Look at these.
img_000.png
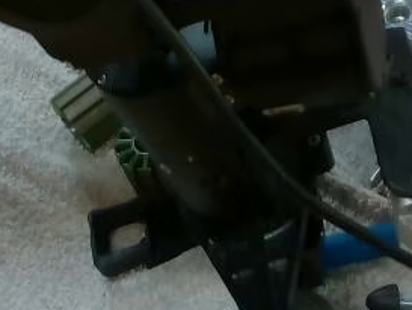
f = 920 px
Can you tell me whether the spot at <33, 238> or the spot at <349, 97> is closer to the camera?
spot at <349, 97>

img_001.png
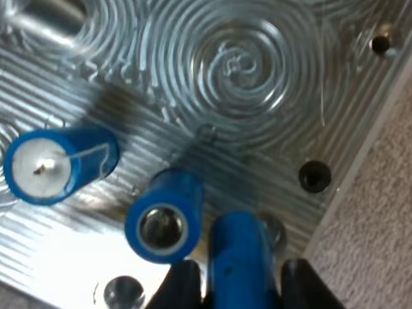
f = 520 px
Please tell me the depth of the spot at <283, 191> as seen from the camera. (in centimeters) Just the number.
17.2

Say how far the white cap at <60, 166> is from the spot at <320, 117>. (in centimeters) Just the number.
8.6

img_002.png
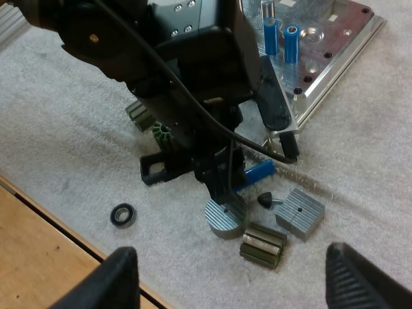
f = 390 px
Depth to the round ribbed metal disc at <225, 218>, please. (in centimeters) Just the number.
44.0

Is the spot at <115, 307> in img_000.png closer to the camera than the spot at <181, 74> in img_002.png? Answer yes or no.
no

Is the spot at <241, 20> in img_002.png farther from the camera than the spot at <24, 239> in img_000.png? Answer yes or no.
no

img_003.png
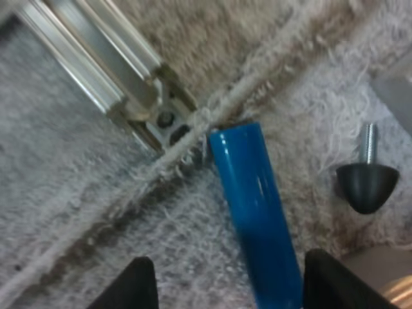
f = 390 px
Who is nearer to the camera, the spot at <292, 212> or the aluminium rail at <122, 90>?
aluminium rail at <122, 90>

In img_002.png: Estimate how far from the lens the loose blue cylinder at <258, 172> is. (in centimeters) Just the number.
47.9

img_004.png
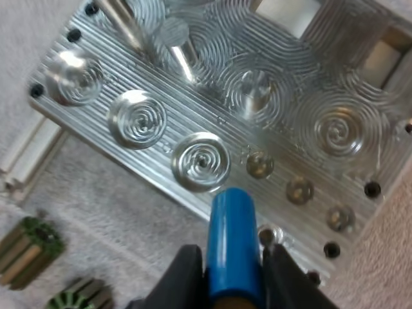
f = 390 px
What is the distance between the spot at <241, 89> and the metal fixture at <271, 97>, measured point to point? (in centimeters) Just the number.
2.1

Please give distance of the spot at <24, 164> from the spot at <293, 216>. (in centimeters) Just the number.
22.6

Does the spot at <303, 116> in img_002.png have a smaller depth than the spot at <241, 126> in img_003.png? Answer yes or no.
no

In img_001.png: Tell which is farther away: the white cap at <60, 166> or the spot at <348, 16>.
spot at <348, 16>

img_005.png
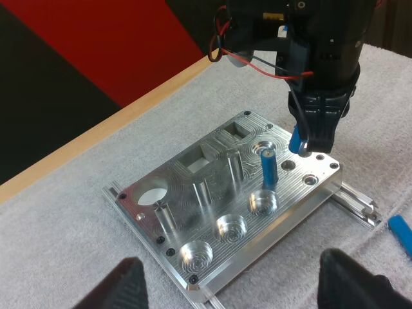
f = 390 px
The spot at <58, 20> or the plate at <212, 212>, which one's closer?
plate at <212, 212>

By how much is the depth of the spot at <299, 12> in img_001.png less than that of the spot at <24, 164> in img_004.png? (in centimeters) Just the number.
16.6

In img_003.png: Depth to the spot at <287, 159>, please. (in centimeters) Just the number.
13.6

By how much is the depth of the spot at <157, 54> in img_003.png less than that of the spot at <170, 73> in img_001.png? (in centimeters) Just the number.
4.9

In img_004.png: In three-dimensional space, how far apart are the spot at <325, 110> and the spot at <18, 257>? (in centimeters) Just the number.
24.3

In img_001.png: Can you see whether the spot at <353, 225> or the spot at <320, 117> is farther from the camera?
spot at <353, 225>

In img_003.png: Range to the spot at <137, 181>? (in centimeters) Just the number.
13.4

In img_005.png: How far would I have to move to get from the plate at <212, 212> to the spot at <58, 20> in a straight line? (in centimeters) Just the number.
66.4

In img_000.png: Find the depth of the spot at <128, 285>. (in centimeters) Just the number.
50.9

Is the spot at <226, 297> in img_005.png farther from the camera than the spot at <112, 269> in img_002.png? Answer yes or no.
yes

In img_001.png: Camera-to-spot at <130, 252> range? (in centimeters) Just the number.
17.5

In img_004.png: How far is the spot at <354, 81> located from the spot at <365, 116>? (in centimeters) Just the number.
2.4

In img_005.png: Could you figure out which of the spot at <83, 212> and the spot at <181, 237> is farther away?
spot at <83, 212>

